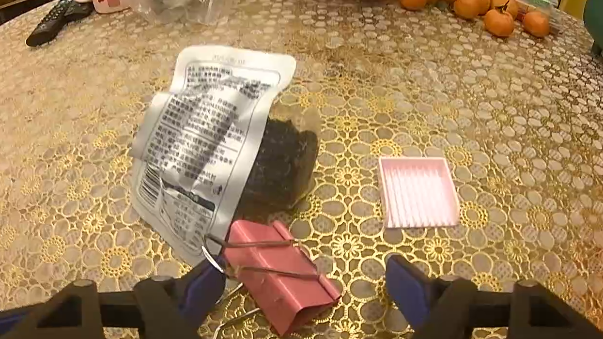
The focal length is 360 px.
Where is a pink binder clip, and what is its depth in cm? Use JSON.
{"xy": [287, 286], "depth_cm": 13.9}
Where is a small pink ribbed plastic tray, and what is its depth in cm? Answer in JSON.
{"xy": [419, 190], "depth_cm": 19.4}
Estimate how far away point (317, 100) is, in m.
0.250
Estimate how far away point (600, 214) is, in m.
0.187
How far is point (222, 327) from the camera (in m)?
0.150
